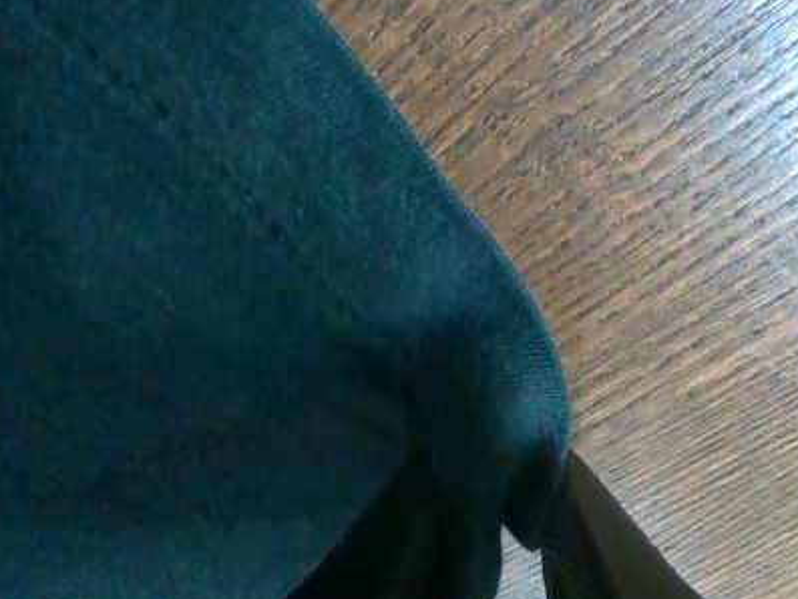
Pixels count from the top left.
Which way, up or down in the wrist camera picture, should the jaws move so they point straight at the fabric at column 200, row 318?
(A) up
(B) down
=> A
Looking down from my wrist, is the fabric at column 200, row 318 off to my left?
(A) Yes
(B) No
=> A
